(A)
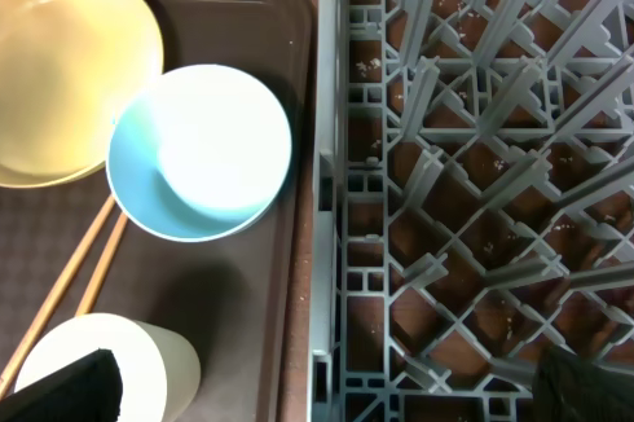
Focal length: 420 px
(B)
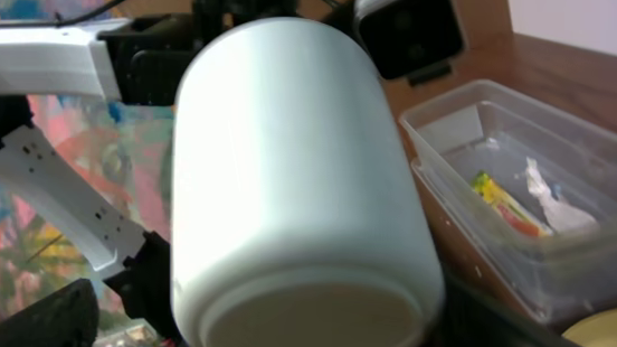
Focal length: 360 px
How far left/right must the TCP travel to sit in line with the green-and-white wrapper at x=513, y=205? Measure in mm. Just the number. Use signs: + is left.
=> -298
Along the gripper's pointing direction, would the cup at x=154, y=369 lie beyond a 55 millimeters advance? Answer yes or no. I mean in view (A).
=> Yes.
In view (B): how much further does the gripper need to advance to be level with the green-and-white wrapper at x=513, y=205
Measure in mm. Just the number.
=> 299
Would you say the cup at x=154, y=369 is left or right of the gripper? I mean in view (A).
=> left
